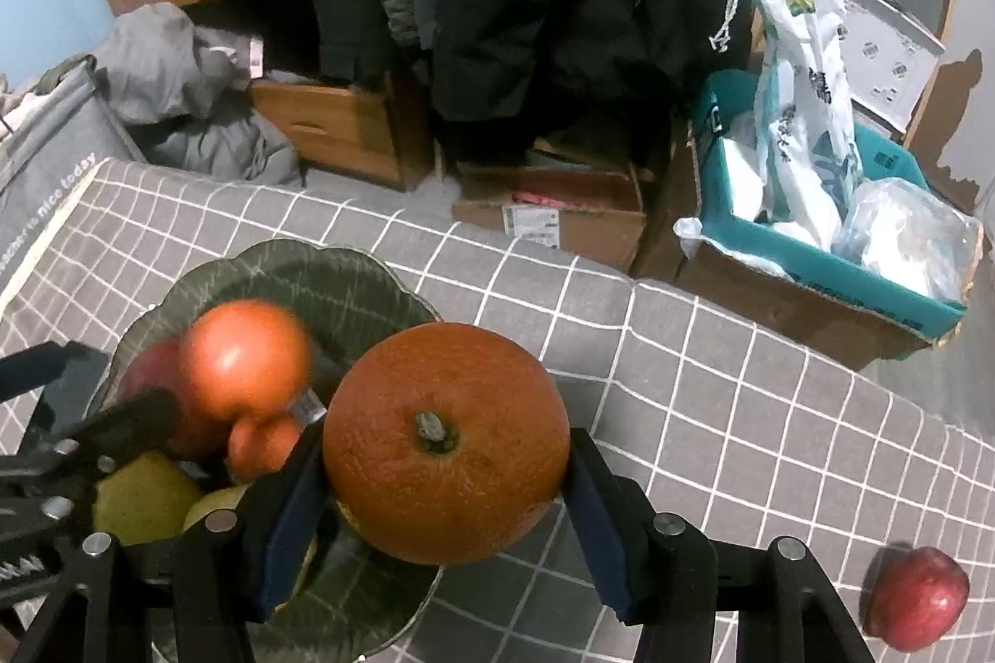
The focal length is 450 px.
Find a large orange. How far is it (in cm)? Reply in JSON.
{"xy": [446, 435], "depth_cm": 8.8}
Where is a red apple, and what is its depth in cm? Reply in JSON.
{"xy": [200, 435], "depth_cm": 20.7}
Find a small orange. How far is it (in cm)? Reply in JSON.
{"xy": [244, 353], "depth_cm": 19.1}
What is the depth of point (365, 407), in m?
0.10
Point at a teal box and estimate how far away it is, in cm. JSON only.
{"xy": [727, 94], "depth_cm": 38.8}
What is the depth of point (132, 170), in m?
0.36
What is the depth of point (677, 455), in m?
0.20
